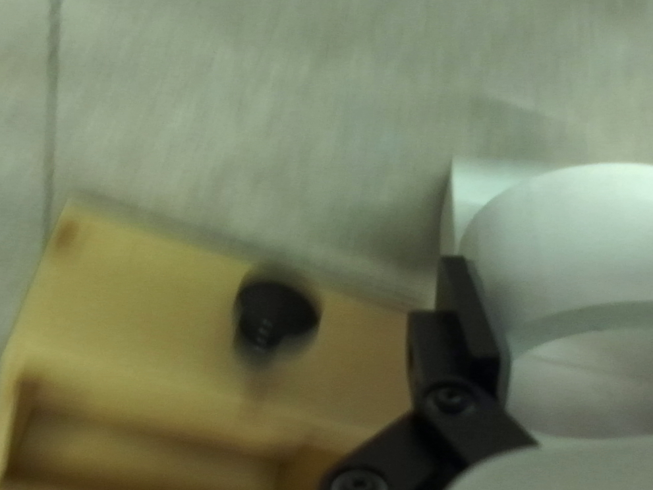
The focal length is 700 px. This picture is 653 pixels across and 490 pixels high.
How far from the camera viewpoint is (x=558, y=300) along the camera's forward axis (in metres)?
0.142

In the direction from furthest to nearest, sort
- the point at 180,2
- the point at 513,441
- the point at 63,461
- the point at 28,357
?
the point at 63,461 > the point at 28,357 > the point at 180,2 > the point at 513,441

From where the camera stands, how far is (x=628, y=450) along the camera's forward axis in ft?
0.258

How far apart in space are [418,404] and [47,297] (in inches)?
6.39

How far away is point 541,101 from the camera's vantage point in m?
0.213

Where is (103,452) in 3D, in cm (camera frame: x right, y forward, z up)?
(-12.2, 38.3, -11.4)

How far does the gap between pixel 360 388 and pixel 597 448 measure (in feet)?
0.608

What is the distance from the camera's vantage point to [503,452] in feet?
0.314

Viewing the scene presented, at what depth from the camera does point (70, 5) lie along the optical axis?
200 millimetres

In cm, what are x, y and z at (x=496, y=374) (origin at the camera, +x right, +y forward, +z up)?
(2.8, 11.5, -2.1)

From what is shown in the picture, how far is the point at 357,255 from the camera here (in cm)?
27.8

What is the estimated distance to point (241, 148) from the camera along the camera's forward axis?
238 millimetres

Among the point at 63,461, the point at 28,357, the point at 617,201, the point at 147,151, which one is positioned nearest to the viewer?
the point at 617,201

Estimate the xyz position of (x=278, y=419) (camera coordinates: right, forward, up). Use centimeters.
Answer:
(-1.6, 24.0, -6.0)

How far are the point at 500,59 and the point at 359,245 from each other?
96mm

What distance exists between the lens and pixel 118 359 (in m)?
0.229

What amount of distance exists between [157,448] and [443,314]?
29.9cm

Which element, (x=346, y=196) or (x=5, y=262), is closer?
(x=346, y=196)

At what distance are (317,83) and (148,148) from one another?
0.215 feet

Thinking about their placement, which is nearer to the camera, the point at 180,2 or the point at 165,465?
the point at 180,2

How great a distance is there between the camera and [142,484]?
1.258 feet

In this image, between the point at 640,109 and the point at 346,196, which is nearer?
the point at 640,109
